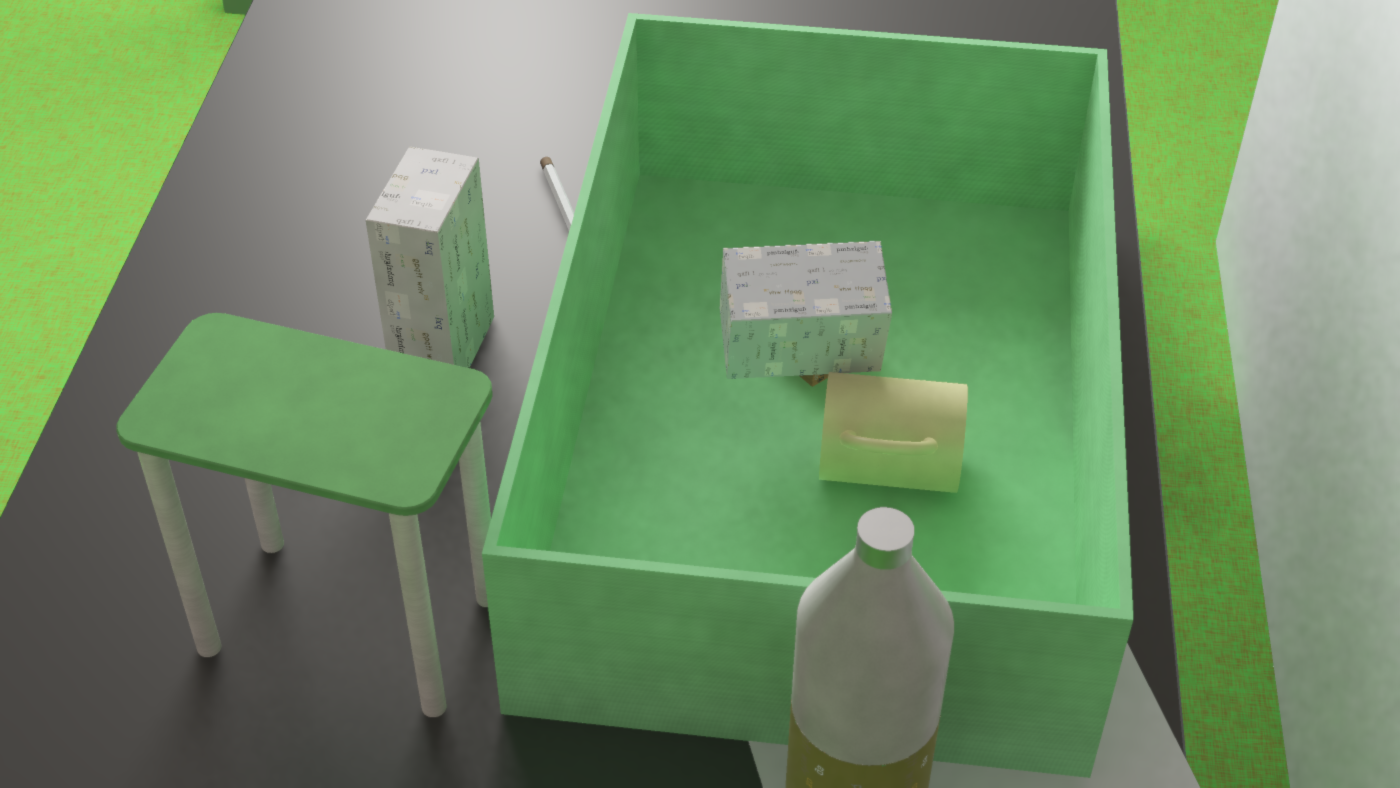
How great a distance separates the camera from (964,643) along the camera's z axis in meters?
1.17

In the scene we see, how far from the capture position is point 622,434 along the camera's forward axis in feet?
4.83

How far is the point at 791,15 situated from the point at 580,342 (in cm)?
59.1

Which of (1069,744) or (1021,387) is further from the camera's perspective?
(1021,387)

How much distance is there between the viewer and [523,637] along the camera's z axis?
122.3 centimetres

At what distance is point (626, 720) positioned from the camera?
1.27 meters

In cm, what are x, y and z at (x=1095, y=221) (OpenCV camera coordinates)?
(30.6, -13.4, 145.5)

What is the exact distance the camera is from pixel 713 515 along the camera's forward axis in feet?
4.63

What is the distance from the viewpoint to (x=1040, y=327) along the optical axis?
5.119 ft

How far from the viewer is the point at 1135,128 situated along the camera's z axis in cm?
328.4

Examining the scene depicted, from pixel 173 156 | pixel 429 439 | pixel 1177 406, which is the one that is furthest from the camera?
pixel 173 156

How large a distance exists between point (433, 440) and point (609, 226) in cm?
42.0

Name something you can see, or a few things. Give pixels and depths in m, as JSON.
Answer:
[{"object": "bottle", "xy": [869, 666], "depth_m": 1.019}, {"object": "mug", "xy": [893, 432], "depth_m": 1.377}]

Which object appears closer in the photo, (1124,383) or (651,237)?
(1124,383)

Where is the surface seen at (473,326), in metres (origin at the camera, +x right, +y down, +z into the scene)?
(-0.183, -0.054, 1.517)

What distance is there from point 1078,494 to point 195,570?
0.64 metres

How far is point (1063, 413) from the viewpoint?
149.0 centimetres

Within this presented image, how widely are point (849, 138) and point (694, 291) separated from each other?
0.20m
